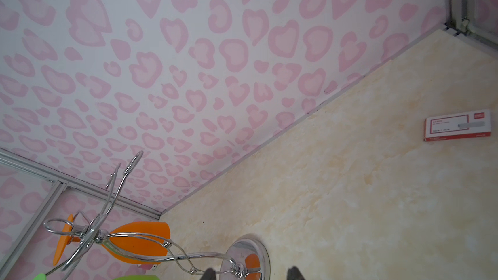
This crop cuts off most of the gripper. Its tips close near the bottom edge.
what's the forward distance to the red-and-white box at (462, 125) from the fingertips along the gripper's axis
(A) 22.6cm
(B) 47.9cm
(A)
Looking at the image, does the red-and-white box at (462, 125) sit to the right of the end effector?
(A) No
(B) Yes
(B)
